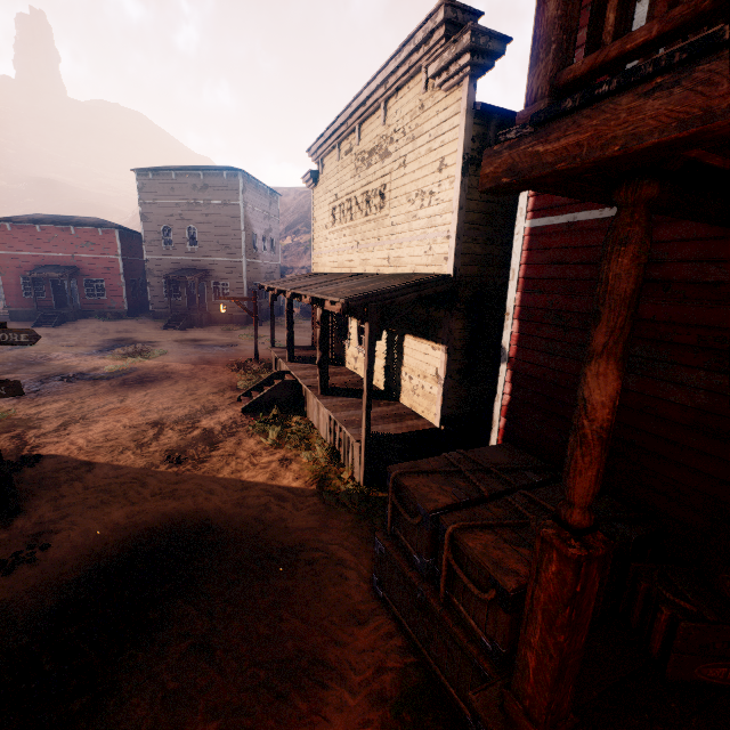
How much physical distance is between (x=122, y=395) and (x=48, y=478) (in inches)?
213

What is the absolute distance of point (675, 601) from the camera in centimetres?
304

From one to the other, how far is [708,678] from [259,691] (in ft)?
13.2

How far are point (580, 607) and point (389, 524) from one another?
8.68 feet

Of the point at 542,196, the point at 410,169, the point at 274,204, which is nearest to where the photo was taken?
the point at 542,196

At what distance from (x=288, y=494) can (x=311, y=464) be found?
1.24 m

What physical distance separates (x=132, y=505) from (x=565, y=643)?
701 cm

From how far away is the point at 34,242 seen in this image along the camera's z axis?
87.2 feet

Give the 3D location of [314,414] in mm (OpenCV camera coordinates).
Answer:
(-1422, 1390, 10227)

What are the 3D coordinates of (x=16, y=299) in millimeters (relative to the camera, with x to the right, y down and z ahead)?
(-25896, -4874, 27125)

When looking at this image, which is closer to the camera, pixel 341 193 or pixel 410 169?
pixel 410 169

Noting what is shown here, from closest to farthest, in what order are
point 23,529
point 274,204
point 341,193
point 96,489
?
point 23,529 → point 96,489 → point 341,193 → point 274,204

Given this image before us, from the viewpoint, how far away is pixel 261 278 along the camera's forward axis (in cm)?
3091

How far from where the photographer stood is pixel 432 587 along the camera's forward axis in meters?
3.95

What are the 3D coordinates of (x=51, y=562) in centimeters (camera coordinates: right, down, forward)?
(-452, 286, 527)

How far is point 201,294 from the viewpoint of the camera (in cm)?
3612

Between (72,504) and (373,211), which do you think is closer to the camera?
(72,504)

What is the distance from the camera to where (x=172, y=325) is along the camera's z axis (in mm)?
25828

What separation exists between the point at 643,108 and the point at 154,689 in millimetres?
5768

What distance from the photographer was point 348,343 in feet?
40.7

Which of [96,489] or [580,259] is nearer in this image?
[580,259]

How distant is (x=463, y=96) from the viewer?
6.56 metres

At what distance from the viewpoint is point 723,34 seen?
1024 millimetres
